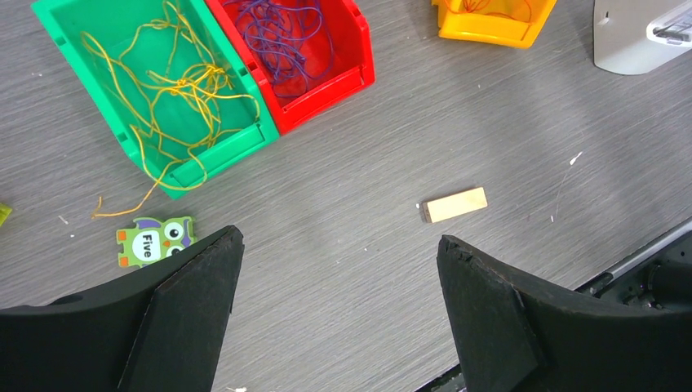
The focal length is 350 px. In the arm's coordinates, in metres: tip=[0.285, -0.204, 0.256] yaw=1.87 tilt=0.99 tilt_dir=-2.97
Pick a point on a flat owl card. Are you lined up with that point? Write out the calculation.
Flat owl card: pixel (155, 241)
Spot straight below the gripper: (298, 236)
Error right in the image ≈ -0.140 m
Error up in the image ≈ -0.005 m
Image right, in the arm's axes = (cos(yaw), sin(yaw)) = (cos(1.87), sin(1.87)) = (-0.295, 0.956)
Image up, in the arm's axes = (-sin(yaw), cos(yaw)) = (-0.956, -0.295)
Move = error right * image right + error up * image up = -0.140 * (-0.295, 0.956) + (-0.005) * (-0.956, -0.295) = (0.046, -0.132) m
Target = tip + move = (0.285, -0.204) + (0.046, -0.132) = (0.331, -0.336) m
Distance to move = sqrt(0.046^2 + (-0.132)^2) = 0.140 m
Lined up (within 0.02 m)? 0.140 >= 0.02, so no
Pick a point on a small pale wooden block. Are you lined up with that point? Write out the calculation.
Small pale wooden block: pixel (455, 203)
Spot straight below the gripper: (298, 236)
Error right in the image ≈ 0.181 m
Error up in the image ≈ 0.037 m
Image right, in the arm's axes = (cos(yaw), sin(yaw)) = (cos(1.87), sin(1.87)) = (-0.295, 0.956)
Image up, in the arm's axes = (-sin(yaw), cos(yaw)) = (-0.956, -0.295)
Move = error right * image right + error up * image up = 0.181 * (-0.295, 0.956) + 0.037 * (-0.956, -0.295) = (-0.089, 0.162) m
Target = tip + move = (0.285, -0.204) + (-0.089, 0.162) = (0.196, -0.042) m
Distance to move = sqrt((-0.089)^2 + 0.162^2) = 0.185 m
Lined up (within 0.02 m)? 0.185 >= 0.02, so no
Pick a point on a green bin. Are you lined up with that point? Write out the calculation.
Green bin: pixel (236, 148)
Spot straight below the gripper: (298, 236)
Error right in the image ≈ -0.064 m
Error up in the image ≈ 0.085 m
Image right, in the arm's axes = (cos(yaw), sin(yaw)) = (cos(1.87), sin(1.87)) = (-0.295, 0.956)
Image up, in the arm's axes = (-sin(yaw), cos(yaw)) = (-0.956, -0.295)
Move = error right * image right + error up * image up = -0.064 * (-0.295, 0.956) + 0.085 * (-0.956, -0.295) = (-0.062, -0.086) m
Target = tip + move = (0.285, -0.204) + (-0.062, -0.086) = (0.223, -0.290) m
Distance to move = sqrt((-0.062)^2 + (-0.086)^2) = 0.106 m
Lined up (within 0.02 m)? 0.106 >= 0.02, so no
